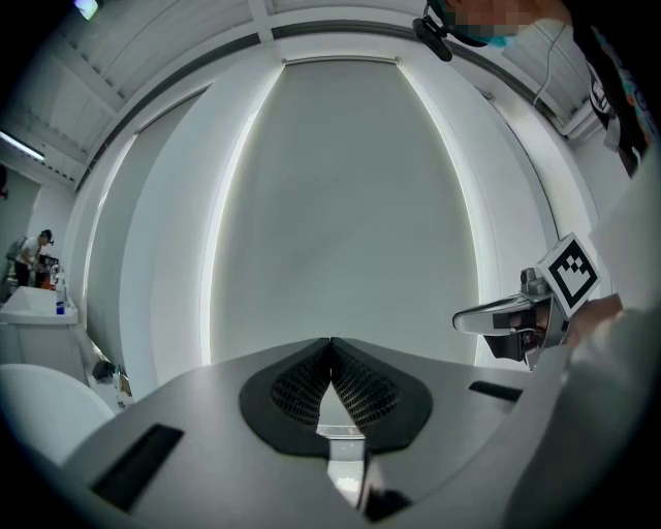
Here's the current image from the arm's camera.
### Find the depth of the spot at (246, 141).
Estimated at 51.3 cm.

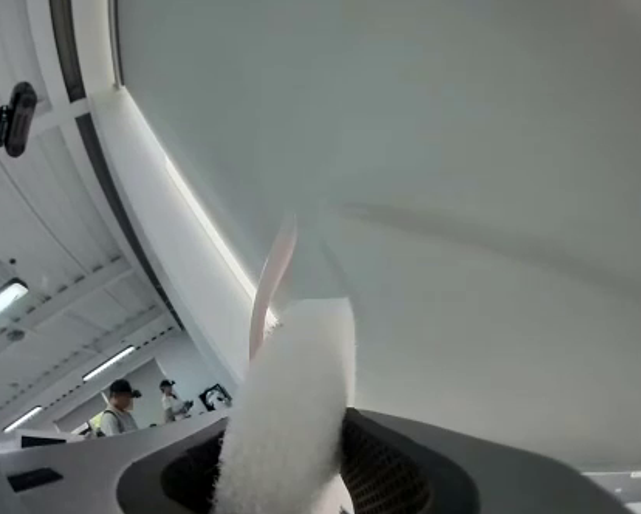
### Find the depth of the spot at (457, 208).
Estimated at 20.1 cm.

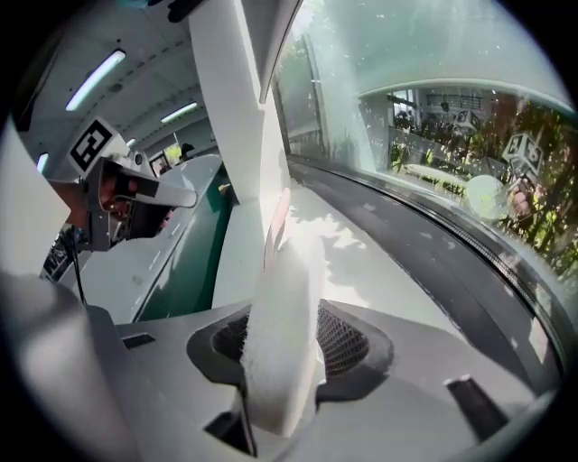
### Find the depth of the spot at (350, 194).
Estimated at 28.1 cm.

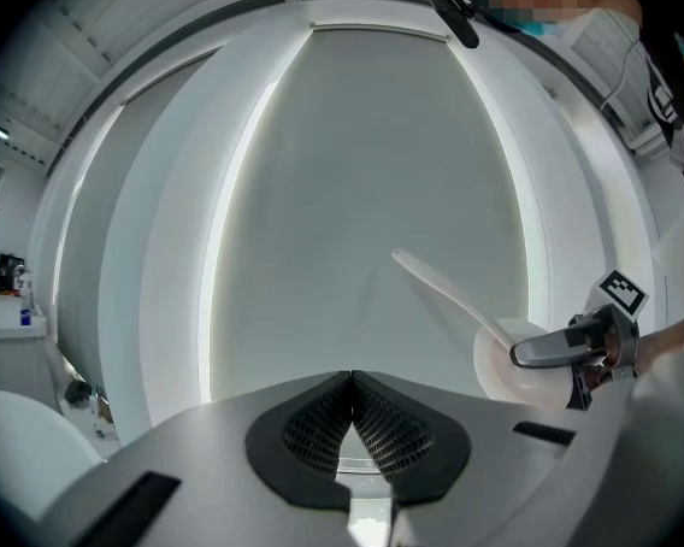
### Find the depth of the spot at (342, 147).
Estimated at 42.5 cm.

